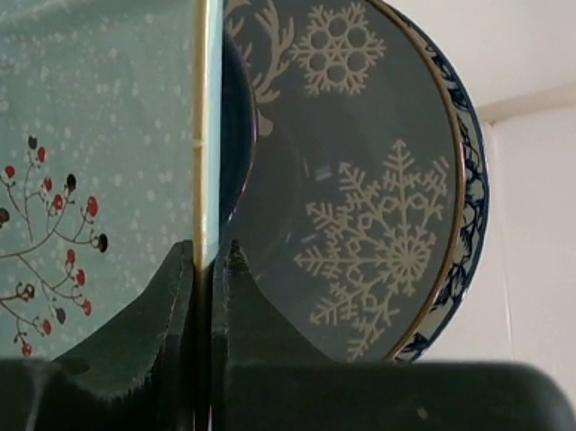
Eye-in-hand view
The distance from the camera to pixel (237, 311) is 3.8 inches.
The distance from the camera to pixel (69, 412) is 1.5 inches.
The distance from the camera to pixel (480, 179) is 9.8 inches.
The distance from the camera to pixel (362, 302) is 9.9 inches.
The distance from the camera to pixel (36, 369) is 1.3 inches.
